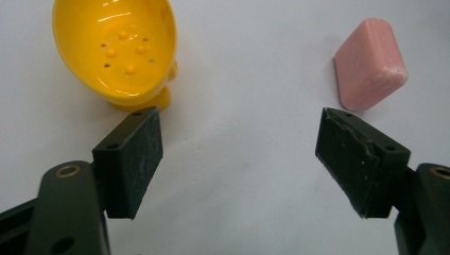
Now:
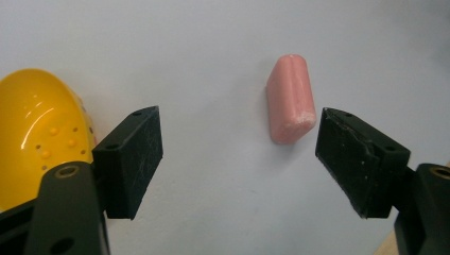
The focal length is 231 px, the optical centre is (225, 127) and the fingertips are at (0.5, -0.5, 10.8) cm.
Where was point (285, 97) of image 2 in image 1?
[372, 51]
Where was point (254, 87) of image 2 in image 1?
[320, 56]
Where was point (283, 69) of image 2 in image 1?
[368, 29]
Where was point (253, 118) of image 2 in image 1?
[320, 82]
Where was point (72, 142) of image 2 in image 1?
[141, 49]
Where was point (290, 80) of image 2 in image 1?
[376, 37]
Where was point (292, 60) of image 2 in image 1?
[378, 22]
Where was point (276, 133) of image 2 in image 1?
[351, 94]
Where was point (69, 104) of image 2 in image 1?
[146, 13]
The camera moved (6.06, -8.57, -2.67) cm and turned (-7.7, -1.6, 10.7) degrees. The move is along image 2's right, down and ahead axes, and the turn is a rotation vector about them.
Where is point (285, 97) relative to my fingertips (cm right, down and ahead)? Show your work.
In image 1: (372, 51)
Lens distortion: small
Corrected for the turn = (372, 51) rotated by (7.7, 1.6, -10.7) degrees = (370, -16)
Disparity in y = -16 - 97 = -113 px
Pixels from centre = -16 - 127 = -143 px
Depth = (focal length * move down - pixels from centre * move ahead) / disparity = (231 * (-8.57) - (-143) * (-2.67)) / (-113) = (-1979.67 - 381.81) / (-113) = -2361.48 / (-113) = 20.9 cm
Right of the camera = (x - centre x) * depth / focal length = (285 - 225) * 20.9 / 231 = 5.4 cm
Down from the camera = (y - centre y) * depth / focal length = (97 - 127) * 20.9 / 231 = -2.7 cm
From the fingertips = (right, down, depth) - fingertips = (5.4, -2.7, 20.9) - (0.5, -0.5, 10.8) = (4.9, -2.2, 10.1) cm
Between the fingers? no
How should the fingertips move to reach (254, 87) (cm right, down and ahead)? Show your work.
In image 1: (320, 56)
Lens distortion: small
Corrected for the turn = (320, 56) rotated by (7.7, 1.6, -10.7) degrees = (314, 1)
Disparity in y = 1 - 87 = -86 px
Pixels from centre = 1 - 127 = -126 px
Depth = (focal length * move down - pixels from centre * move ahead) / disparity = (231 * (-8.57) - (-126) * (-2.67)) / (-86) = (-1979.67 - 336.42) / (-86) = -2316.09 / (-86) = 26.9 cm
Right of the camera = (x - centre x) * depth / focal length = (254 - 225) * 26.9 / 231 = 3.4 cm
Down from the camera = (y - centre y) * depth / focal length = (87 - 127) * 26.9 / 231 = -4.7 cm
From the fingertips = (right, down, depth) - fingertips = (3.4, -4.7, 26.9) - (0.5, -0.5, 10.8) = (2.9, -4.2, 16.1) cm
Between the fingers? no
